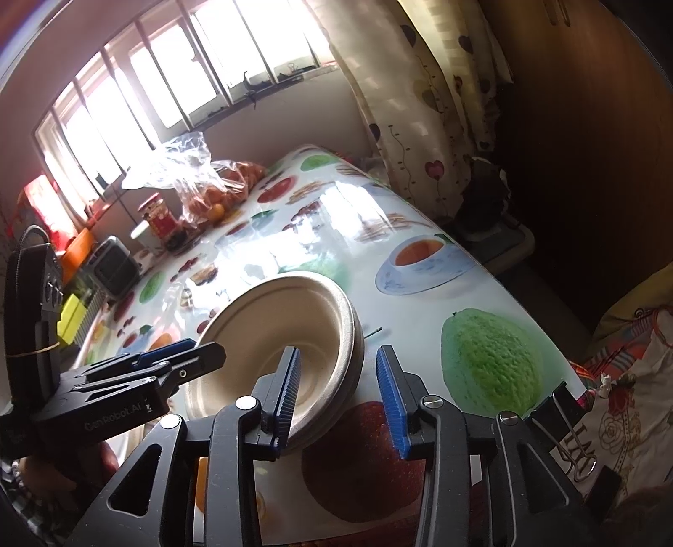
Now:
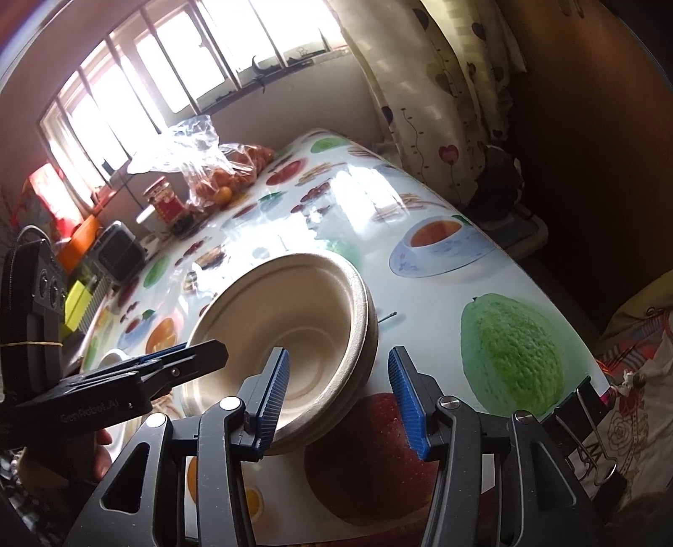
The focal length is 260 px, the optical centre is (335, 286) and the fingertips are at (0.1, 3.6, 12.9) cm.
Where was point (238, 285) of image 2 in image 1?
[236, 305]
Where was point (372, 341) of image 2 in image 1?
[359, 356]
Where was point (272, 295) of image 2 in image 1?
[264, 314]
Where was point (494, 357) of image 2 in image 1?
[472, 367]
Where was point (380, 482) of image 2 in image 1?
[372, 481]
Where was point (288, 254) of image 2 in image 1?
[282, 276]
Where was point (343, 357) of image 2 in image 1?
[333, 368]
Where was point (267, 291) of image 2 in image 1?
[259, 310]
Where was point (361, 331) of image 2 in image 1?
[348, 347]
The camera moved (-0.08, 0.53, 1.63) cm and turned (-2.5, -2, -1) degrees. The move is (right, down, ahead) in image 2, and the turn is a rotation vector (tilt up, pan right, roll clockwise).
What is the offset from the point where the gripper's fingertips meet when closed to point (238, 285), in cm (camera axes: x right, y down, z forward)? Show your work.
Same point in image 1: (236, 305)
Lens distortion: small
Corrected for the turn = (236, 305) rotated by (2.5, 2, 1) degrees = (246, 292)
Shift in x = 246 - 238 = 8 px, too small to triangulate
Depth by eye ≈ 18.1 cm
Right of the camera ≈ -7.1 cm
Down from the camera ≈ 0.0 cm
From the fingertips = (right, down, depth) - fingertips = (-7.1, 0.0, 18.1) - (0.1, 3.6, 12.9) = (-7.2, -3.6, 5.2) cm
Between the fingers? no
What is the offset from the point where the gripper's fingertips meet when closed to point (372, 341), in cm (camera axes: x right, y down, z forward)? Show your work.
Same point in image 1: (359, 356)
Lens distortion: small
Corrected for the turn = (359, 356) rotated by (2.5, 2, 1) degrees = (367, 345)
Shift in x = 367 - 372 = -5 px, too small to triangulate
Depth by eye ≈ 11.4 cm
Right of the camera = (x - centre x) · depth / focal length = (372 - 335) · 11.4 / 260 = 1.6 cm
Down from the camera = (y - centre y) · depth / focal length = (341 - 286) · 11.4 / 260 = 2.4 cm
From the fingertips = (right, down, depth) - fingertips = (1.6, 2.4, 11.4) - (0.1, 3.6, 12.9) = (1.5, -1.2, -1.5) cm
Between the fingers? maybe
